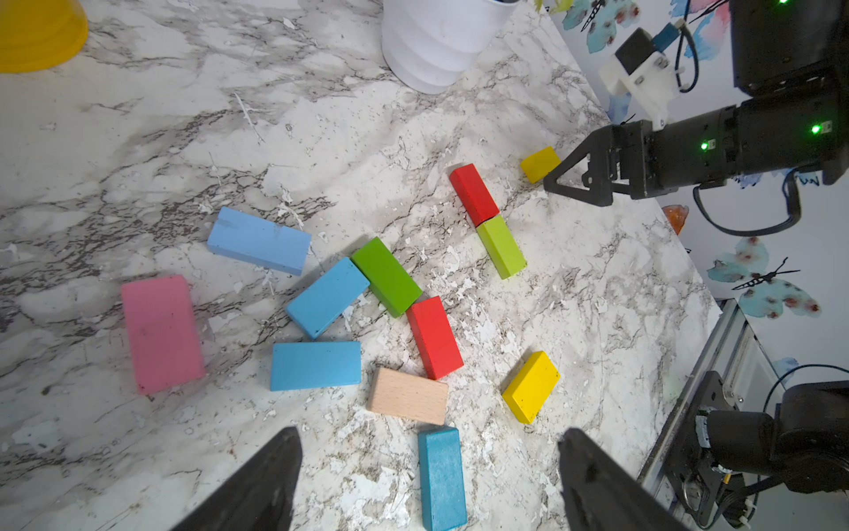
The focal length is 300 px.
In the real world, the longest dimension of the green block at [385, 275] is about 2.4 inches.
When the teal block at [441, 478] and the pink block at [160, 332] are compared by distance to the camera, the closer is the pink block.
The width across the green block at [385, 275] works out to 1.3 inches.
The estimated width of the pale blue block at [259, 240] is 1.2 inches.
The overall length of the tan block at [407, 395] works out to 2.4 inches.
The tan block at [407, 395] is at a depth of 8.9 inches.
